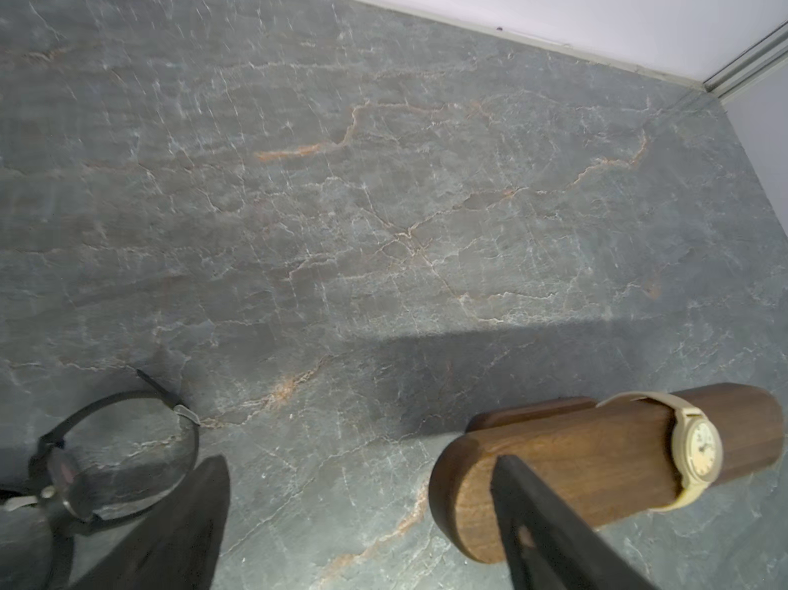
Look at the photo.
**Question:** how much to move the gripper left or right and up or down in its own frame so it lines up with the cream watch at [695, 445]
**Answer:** right 7.3 inches and down 2.6 inches

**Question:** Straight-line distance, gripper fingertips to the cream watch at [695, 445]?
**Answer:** 8.1 inches

